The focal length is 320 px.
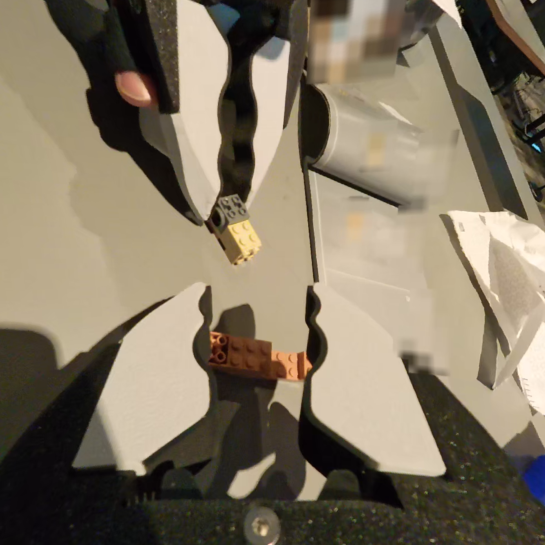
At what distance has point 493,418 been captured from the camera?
272 mm

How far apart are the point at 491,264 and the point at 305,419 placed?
370mm

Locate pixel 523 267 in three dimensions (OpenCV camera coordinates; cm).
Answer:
(24.9, 0.0, 33.0)

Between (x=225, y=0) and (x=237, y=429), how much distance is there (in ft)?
0.679

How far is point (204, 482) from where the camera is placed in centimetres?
13.4

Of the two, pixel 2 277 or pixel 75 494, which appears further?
pixel 2 277

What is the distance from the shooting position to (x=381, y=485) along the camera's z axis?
5.9 centimetres

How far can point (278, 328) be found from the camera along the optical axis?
19.3 centimetres

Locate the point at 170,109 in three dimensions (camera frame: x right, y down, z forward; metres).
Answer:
(-0.046, -0.070, 0.148)

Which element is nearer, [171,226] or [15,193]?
[15,193]

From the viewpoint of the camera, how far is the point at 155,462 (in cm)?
5.8

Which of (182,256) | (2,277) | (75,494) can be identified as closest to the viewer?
(75,494)

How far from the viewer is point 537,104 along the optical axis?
5.035 meters

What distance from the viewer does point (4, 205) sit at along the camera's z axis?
143 mm

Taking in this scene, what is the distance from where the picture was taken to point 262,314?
0.191 meters

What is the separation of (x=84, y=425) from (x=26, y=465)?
12 millimetres

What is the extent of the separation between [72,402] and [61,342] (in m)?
0.076

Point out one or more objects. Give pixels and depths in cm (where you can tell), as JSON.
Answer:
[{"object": "open booklet", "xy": [368, 251]}, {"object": "orange brick assembly", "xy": [257, 357], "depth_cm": 15.6}]
